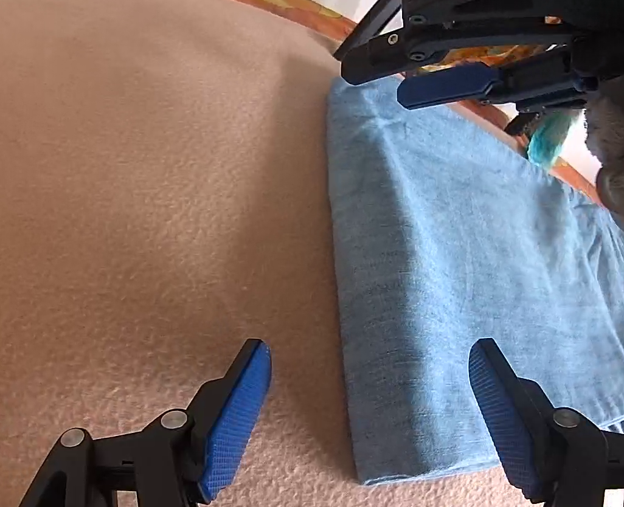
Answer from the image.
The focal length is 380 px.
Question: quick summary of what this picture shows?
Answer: A close-up of gripper fingers with blue pads around a folded light blue cloth lying on a tan, fuzzy fabric surface, with another black and blue gripper partly in view at the top right.

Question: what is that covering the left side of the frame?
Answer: a tan, fuzzy-textured fabric surface

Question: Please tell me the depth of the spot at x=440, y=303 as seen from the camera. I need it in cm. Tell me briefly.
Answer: Estimated at 15.2 cm.

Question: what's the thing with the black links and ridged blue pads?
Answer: Those are the fingers of a gripper.

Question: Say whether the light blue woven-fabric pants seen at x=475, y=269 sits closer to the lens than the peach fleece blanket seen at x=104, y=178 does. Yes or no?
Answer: no

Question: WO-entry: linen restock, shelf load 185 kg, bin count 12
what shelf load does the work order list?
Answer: The work order lists a shelf load of 185 kg.

